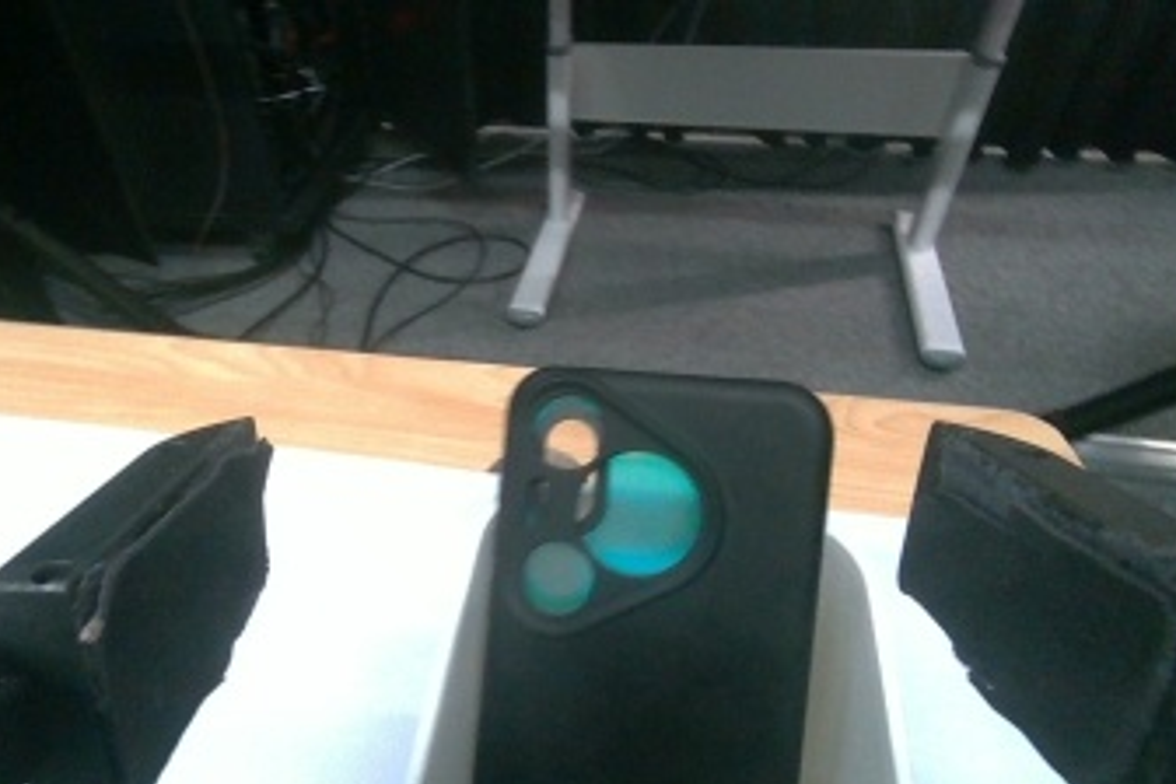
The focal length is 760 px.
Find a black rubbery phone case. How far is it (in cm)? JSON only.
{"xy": [645, 691], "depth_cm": 17.7}
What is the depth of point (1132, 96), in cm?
168.6
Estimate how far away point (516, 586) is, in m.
0.184
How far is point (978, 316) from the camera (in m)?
1.424
